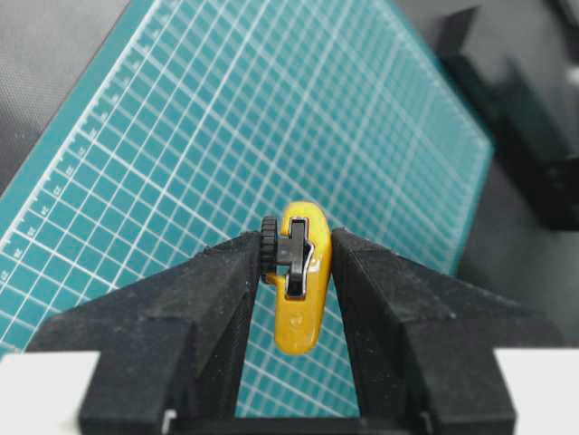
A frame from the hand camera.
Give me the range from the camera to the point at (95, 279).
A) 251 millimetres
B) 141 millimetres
A)
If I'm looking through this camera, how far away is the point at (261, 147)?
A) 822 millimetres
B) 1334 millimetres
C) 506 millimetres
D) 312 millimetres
D)
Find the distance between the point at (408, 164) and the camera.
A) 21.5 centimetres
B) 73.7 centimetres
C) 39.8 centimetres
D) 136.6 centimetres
C)
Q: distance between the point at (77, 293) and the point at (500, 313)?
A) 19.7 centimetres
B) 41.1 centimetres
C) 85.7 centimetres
A)
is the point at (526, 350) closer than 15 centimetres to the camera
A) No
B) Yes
B)
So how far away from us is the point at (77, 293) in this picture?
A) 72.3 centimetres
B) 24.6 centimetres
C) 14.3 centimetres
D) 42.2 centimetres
B)
